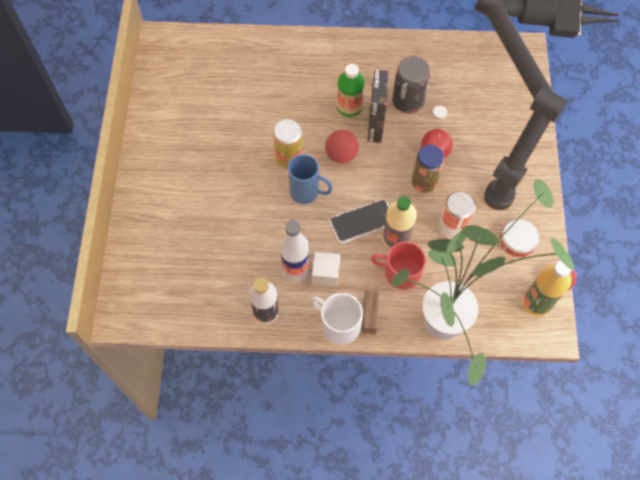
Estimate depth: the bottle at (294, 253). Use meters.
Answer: 1.65
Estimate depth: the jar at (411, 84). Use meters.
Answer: 1.86
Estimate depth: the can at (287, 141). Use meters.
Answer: 1.80
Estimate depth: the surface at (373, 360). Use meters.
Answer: 2.51
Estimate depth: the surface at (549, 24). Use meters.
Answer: 1.84
